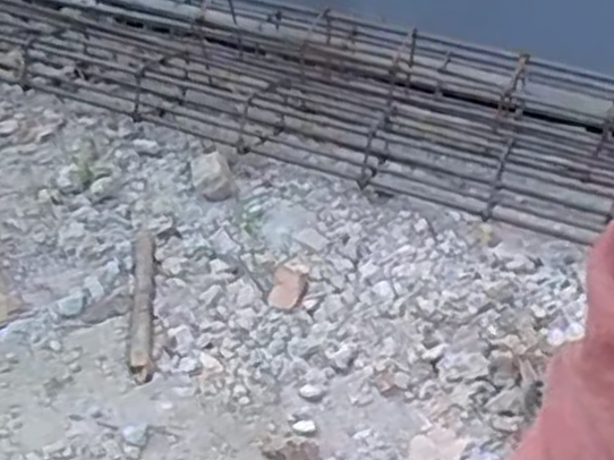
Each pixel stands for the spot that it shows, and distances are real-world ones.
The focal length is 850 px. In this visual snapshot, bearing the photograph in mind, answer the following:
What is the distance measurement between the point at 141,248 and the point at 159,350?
0.623ft

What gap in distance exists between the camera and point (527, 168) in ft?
4.257

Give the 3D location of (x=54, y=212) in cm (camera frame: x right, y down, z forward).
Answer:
(-32.8, -2.3, 109.6)

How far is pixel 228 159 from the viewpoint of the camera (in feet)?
4.019

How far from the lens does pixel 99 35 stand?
1.434 metres

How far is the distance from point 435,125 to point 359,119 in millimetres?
126

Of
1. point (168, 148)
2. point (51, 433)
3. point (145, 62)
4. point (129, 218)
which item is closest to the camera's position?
point (51, 433)

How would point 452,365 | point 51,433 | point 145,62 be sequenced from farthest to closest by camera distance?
1. point 145,62
2. point 452,365
3. point 51,433

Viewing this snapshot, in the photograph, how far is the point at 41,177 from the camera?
1.153m

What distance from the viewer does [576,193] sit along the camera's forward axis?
1297 millimetres

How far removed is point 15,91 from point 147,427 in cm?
71.0

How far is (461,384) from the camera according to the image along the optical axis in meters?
0.934

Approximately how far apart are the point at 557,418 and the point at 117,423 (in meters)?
0.639

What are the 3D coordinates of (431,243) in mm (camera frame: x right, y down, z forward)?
(166, 17, 1147)

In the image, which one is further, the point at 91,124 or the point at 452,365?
the point at 91,124

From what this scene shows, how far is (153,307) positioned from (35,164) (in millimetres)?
343

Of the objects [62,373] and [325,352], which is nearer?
[62,373]

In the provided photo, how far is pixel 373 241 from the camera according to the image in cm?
113.3

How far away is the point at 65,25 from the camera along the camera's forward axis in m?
1.435

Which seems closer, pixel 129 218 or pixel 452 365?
pixel 452 365

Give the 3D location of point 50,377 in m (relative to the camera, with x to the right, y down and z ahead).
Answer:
(-0.263, 0.151, 0.863)

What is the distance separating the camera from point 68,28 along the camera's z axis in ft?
4.701

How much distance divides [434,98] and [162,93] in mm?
469
